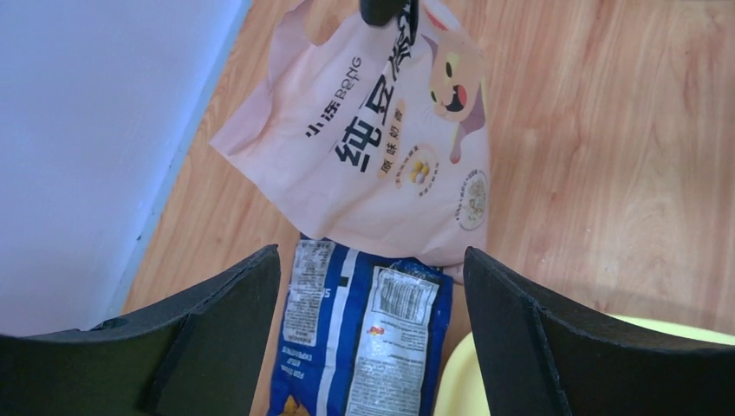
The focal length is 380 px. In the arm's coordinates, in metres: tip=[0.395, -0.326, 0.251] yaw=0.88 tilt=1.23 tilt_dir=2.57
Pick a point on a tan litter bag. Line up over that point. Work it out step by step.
Tan litter bag: at (353, 136)
Going straight down, the gripper lands at: (438, 300)
Offset right in the picture ≈ -0.026 m
Offset up in the picture ≈ 0.080 m
Picture right, in the arm's axes = (cos(yaw), sin(yaw)) = (cos(0.88), sin(0.88)) = (0.637, 0.771)
Picture up, in the arm's axes = (-sin(yaw), cos(yaw)) = (-0.771, 0.637)
Move = offset right × picture right + offset up × picture up = -0.026 × (0.637, 0.771) + 0.080 × (-0.771, 0.637) = (-0.078, 0.031) m
Target = tip + move = (0.395, -0.326) + (-0.078, 0.031) = (0.317, -0.295) m
Length of the move = √((-0.078)² + 0.031²) = 0.084 m
Lined up before the move (within 0.02 m)? 0.084 ≥ 0.02, so no
